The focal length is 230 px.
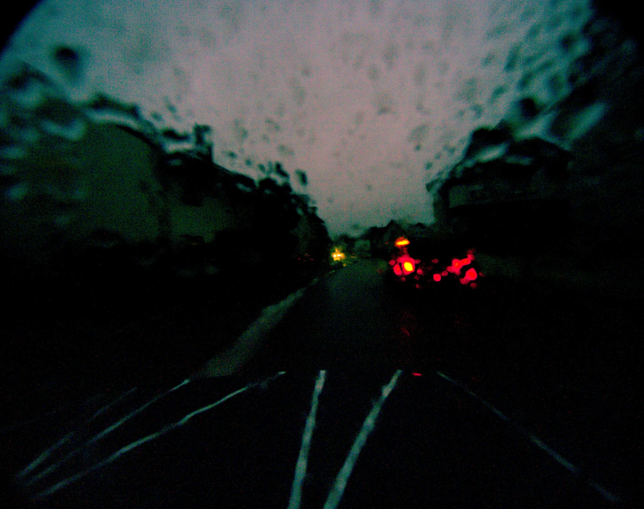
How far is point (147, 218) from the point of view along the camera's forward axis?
9209 mm

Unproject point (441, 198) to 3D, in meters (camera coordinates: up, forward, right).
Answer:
(6.44, 24.95, 13.04)

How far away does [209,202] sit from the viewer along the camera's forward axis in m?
12.3

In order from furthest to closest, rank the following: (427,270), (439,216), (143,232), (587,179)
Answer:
1. (439,216)
2. (587,179)
3. (143,232)
4. (427,270)

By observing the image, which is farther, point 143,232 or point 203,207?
point 203,207

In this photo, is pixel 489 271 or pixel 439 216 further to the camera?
pixel 439 216

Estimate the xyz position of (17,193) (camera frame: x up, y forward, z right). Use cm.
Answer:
(288, 1024, -1388)

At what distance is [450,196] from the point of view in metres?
24.6

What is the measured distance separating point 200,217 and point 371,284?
380 inches

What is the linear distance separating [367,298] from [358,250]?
70327 mm

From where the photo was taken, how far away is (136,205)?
9235 mm

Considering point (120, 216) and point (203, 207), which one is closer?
point (120, 216)

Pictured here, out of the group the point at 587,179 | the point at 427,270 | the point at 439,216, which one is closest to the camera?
the point at 427,270

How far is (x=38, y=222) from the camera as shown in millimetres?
10144

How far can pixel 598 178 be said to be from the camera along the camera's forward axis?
9189 millimetres

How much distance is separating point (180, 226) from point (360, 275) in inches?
463

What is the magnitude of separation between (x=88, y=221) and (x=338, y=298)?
11.1 meters

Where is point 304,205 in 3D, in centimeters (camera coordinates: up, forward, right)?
(818, 3602, -292)

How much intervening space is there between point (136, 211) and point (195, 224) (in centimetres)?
236

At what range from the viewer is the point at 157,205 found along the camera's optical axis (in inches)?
361

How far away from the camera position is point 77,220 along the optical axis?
9.76 meters

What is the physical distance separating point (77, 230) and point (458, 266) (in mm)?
14958

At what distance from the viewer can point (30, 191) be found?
10.1 metres
